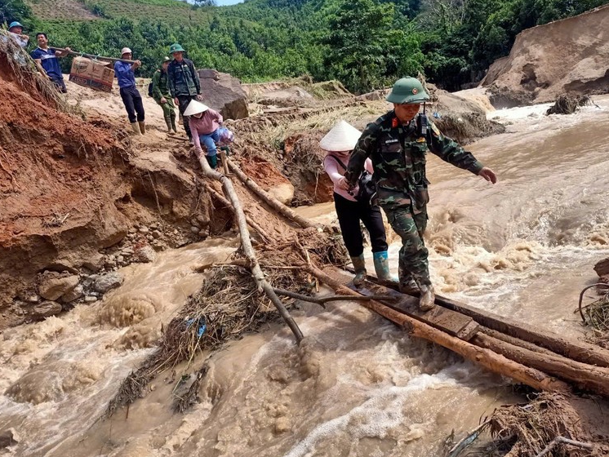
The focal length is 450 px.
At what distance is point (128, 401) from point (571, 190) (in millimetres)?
5803

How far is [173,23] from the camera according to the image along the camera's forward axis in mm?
64722

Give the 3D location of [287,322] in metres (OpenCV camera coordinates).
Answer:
(-0.14, 0.80, 3.79)

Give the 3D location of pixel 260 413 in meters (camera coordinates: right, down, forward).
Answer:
(-0.30, 1.27, 3.08)

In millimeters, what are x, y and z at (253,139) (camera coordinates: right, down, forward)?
(-1036, -1800, 9119)

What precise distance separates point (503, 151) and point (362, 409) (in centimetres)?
808

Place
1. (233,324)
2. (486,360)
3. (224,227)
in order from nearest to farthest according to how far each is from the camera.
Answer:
(486,360) < (233,324) < (224,227)

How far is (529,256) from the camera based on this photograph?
188 inches

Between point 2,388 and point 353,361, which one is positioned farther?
point 2,388

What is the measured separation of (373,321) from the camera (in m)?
3.70

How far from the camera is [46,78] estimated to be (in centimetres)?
675

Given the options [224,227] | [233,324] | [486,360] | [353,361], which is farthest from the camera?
[224,227]

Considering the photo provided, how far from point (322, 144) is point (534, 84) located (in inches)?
724

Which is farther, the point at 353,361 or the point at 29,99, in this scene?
the point at 29,99

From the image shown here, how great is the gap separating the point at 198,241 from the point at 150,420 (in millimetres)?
3875

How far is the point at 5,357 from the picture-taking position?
531cm

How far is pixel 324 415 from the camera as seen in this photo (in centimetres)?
281

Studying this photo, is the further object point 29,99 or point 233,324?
point 29,99

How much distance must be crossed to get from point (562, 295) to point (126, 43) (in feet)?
163

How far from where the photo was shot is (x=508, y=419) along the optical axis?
2130 mm

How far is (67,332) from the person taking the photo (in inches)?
223

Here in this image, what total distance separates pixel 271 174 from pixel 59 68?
4.74m

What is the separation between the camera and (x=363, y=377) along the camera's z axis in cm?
304
